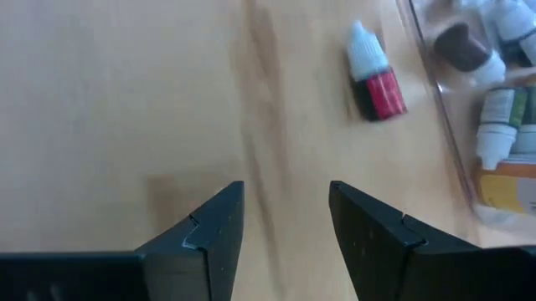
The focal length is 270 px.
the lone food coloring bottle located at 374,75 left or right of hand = right
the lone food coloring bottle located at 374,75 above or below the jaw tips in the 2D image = above
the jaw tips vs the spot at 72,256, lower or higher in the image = higher
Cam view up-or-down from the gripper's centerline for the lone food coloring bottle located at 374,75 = up
